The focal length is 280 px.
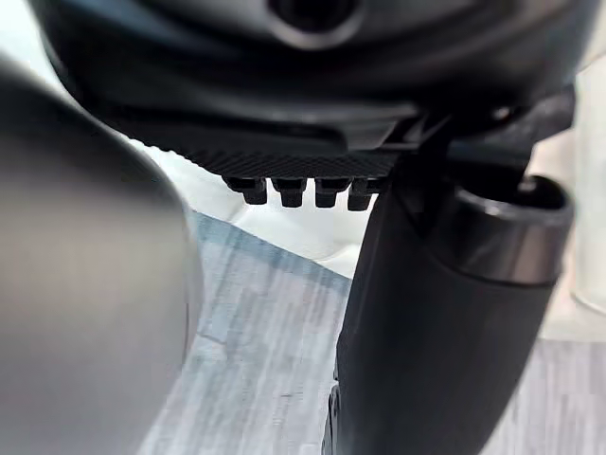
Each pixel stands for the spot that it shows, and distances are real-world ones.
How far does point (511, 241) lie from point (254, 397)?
71.0cm

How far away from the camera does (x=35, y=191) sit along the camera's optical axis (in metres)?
0.07

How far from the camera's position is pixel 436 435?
5.2 cm

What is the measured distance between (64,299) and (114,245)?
0.05 m

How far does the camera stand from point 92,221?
82 mm

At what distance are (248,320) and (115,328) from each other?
1.799 ft

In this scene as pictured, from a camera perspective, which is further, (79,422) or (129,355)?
(129,355)

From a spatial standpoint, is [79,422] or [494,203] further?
[79,422]

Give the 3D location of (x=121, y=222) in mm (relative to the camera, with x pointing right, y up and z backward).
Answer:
(-84, 9, -122)

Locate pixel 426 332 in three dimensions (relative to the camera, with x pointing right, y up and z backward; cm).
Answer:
(2.0, -1.6, -5.0)

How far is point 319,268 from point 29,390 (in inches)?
26.87

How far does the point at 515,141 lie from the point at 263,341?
26.81 inches

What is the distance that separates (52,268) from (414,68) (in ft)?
0.31

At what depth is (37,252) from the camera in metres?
0.07

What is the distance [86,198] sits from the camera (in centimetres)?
7.9

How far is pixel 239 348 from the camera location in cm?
63.3

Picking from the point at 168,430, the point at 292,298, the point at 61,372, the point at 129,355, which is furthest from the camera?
the point at 292,298

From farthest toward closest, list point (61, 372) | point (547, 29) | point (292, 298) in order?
point (292, 298), point (61, 372), point (547, 29)

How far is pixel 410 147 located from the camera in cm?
5.6

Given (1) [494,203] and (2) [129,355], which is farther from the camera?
(2) [129,355]

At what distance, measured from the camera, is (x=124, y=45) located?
37 millimetres

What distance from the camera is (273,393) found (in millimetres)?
660

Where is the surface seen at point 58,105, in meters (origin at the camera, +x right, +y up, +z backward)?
(-0.075, 0.040, -0.081)
